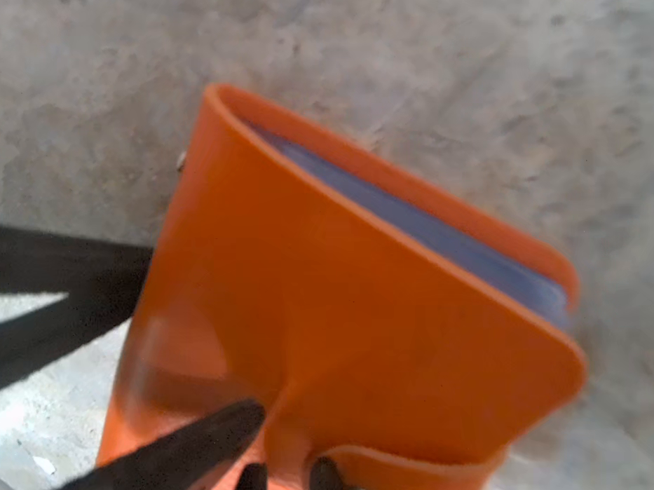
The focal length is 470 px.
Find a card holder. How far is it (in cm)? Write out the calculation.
Position in the image: (359, 319)
Edge pixels: (133, 318), (513, 443)
Apparent span = √((513 - 133)² + (443 - 318)²) = 400 px
True span ≈ 7.5 cm
Depth = focal length · true span / apparent span = 470 · 7.5 / 400 = 8.8 cm
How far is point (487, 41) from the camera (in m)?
0.07
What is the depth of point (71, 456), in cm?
15.1
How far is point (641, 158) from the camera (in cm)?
7.1
